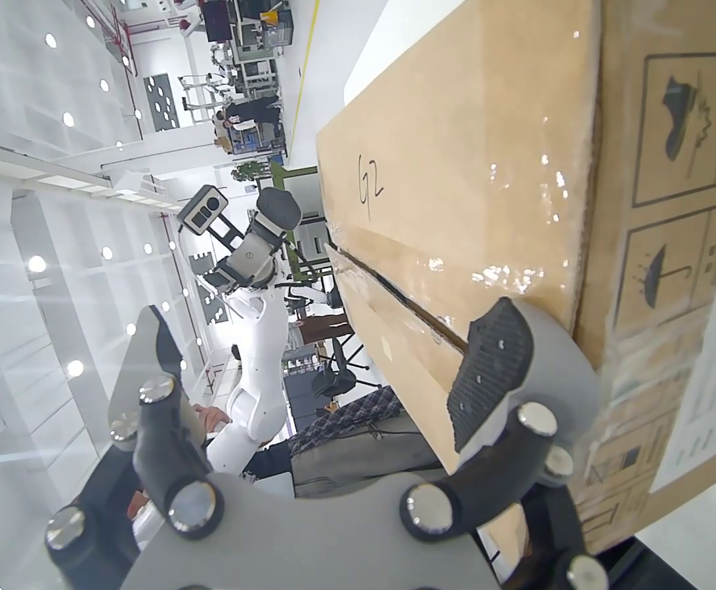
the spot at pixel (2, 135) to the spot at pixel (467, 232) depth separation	2.84 meters
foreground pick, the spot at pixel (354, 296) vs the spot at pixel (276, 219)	the spot at pixel (354, 296)
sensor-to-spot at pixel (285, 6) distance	3.27 meters
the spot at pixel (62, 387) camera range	3.69 meters
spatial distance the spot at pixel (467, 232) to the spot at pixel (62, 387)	5.55 meters
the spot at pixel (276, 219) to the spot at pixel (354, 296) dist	0.15 meters
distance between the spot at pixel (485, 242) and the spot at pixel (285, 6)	4.61 meters
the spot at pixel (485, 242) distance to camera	0.10 meters
